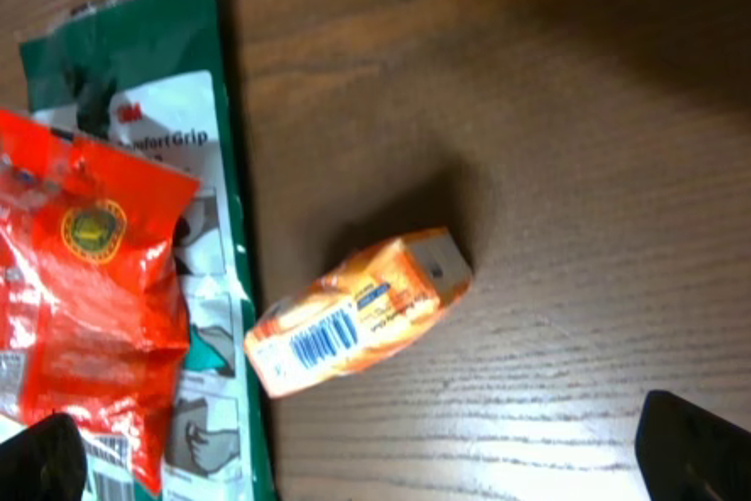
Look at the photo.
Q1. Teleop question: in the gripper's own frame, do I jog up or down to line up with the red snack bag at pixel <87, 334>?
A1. Down

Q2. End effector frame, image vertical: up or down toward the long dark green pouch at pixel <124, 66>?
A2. Up

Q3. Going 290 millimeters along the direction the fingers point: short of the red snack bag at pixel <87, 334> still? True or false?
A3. False

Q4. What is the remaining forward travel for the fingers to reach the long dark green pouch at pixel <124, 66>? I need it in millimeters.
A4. 193 millimeters

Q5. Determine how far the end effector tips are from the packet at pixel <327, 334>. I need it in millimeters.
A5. 85 millimeters

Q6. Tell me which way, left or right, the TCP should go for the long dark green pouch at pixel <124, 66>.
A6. Left

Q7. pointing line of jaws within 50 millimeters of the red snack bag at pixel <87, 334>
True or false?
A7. False

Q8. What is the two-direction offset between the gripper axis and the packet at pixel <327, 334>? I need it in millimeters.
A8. 7 millimeters to the left, then 28 millimeters down

